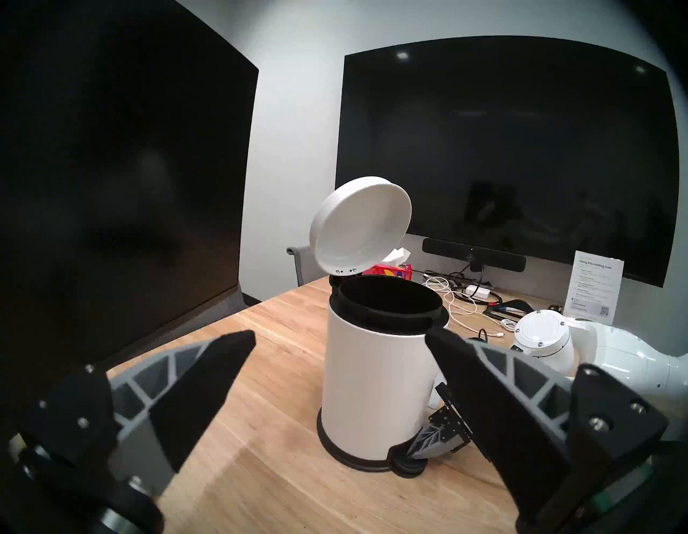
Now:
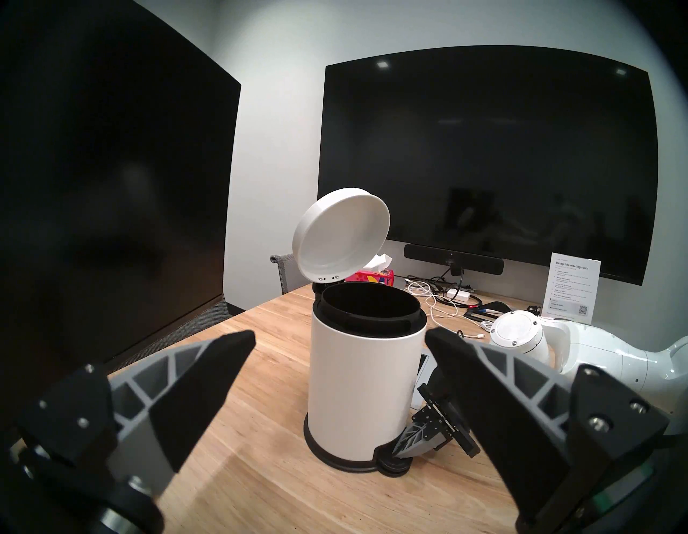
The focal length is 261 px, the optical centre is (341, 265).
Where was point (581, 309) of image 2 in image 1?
[603, 309]
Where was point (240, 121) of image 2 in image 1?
[258, 113]
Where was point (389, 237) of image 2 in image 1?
[409, 230]
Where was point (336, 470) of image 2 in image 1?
[348, 468]
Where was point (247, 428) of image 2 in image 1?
[259, 421]
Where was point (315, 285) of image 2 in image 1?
[332, 278]
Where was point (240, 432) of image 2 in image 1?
[252, 425]
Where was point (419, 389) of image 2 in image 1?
[438, 388]
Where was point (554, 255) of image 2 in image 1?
[577, 253]
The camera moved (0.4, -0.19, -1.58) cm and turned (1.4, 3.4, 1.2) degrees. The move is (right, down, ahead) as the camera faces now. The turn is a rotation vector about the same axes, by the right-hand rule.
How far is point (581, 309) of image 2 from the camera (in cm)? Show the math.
Same point in image 1: (603, 309)
Lens distortion: too large to triangulate
Estimated depth ≈ 92.4 cm
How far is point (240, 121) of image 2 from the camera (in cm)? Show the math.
Same point in image 1: (258, 113)
Lens distortion: too large to triangulate
Estimated depth ≈ 195.5 cm
